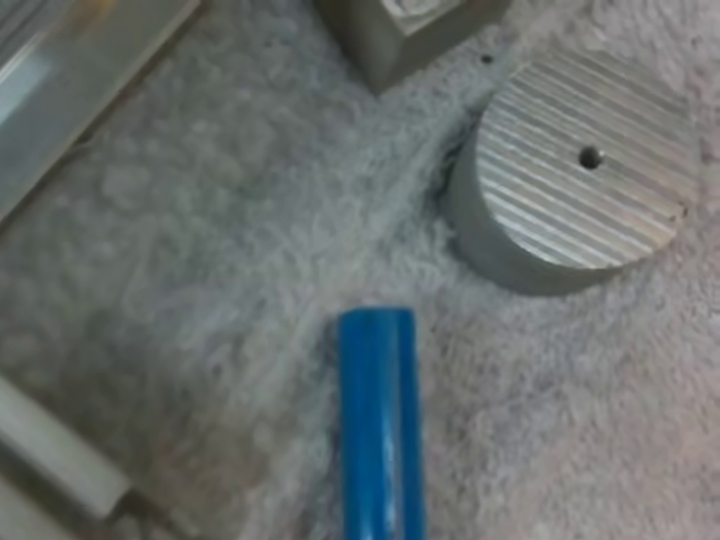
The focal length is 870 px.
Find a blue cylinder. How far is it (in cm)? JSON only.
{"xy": [379, 388], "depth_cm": 19.3}
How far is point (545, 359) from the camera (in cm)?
21.2
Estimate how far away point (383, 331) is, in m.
0.195
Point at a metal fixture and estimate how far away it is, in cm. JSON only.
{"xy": [573, 179], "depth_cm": 18.9}
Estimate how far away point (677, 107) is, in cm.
19.3
